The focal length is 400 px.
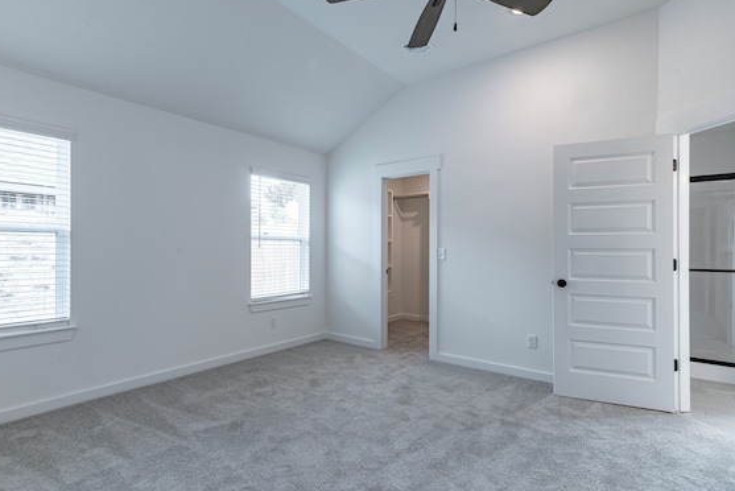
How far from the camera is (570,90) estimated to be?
376 cm

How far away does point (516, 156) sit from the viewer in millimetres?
4024

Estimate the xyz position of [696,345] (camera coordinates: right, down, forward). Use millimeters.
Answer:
(3263, 992, 4187)

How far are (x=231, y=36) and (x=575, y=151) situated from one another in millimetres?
3028

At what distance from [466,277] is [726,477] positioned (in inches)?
95.1

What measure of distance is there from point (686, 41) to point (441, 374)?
3.38 meters

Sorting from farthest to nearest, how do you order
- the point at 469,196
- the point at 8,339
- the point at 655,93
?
the point at 469,196
the point at 655,93
the point at 8,339

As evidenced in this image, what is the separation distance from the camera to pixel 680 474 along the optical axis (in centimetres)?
233

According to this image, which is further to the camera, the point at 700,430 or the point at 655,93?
the point at 655,93

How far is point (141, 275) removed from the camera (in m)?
3.54

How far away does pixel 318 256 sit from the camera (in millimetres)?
5447

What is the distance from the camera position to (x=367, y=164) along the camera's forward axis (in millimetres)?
5138

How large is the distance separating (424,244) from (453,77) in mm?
3092

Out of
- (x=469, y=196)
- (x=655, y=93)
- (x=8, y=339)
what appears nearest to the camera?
(x=8, y=339)

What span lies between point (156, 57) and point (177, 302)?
2.20 m

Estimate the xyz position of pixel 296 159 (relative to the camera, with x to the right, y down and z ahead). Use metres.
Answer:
(-0.93, -1.12, 5.12)

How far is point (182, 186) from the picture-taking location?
3.87 meters

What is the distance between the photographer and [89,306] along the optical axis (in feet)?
10.4

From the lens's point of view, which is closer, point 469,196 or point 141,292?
point 141,292

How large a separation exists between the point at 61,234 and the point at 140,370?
1.37 meters

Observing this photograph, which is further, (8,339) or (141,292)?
(141,292)

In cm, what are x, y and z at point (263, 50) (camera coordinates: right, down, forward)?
(-93, -173, 350)

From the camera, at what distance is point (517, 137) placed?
402cm
